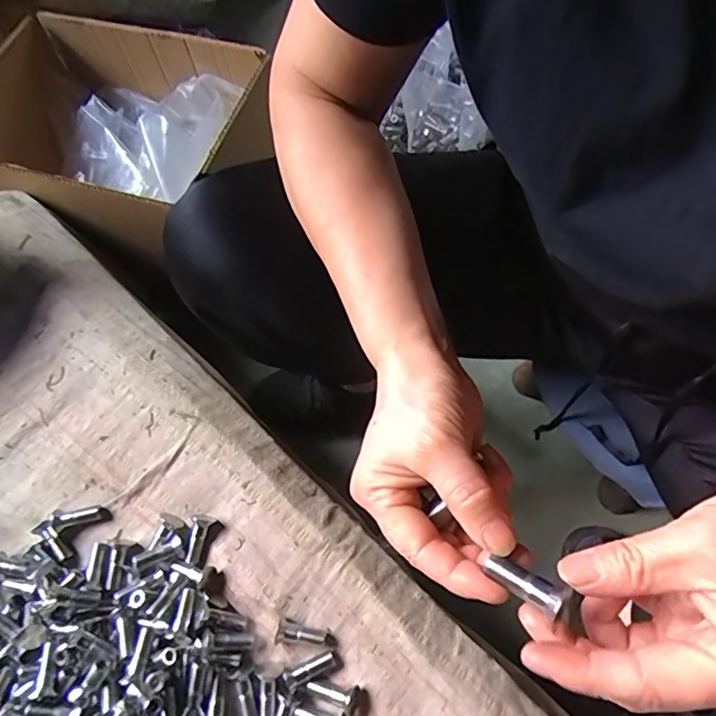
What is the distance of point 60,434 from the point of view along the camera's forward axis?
46.3cm

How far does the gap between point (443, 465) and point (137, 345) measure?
35.1 cm

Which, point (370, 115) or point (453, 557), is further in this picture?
point (370, 115)

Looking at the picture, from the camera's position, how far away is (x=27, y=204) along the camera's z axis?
0.581 meters

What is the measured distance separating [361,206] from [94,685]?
0.366 metres

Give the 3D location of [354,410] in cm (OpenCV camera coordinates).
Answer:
(-0.5, 6.9, 69.7)

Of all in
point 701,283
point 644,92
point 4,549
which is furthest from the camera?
point 4,549

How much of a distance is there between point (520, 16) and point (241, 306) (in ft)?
0.776

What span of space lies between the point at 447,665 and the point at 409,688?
3.0 centimetres

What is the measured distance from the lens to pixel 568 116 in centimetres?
23.3

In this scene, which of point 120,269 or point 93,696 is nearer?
point 93,696

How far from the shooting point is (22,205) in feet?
1.898

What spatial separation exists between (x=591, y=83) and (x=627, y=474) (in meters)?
0.397

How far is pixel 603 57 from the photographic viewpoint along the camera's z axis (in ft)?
0.703

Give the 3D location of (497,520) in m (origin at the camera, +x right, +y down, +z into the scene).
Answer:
(0.061, 0.071, 0.234)

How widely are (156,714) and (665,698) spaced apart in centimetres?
31.1

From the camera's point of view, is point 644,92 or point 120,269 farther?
point 120,269

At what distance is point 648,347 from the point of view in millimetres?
366

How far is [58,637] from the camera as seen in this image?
1.302ft

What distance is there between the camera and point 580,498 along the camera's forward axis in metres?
0.677

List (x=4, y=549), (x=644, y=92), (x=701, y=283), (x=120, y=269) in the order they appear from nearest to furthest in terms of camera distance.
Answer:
(x=644, y=92), (x=701, y=283), (x=4, y=549), (x=120, y=269)

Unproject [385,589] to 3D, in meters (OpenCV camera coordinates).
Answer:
(0.020, 0.169, 0.392)

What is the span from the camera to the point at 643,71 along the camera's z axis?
0.212m
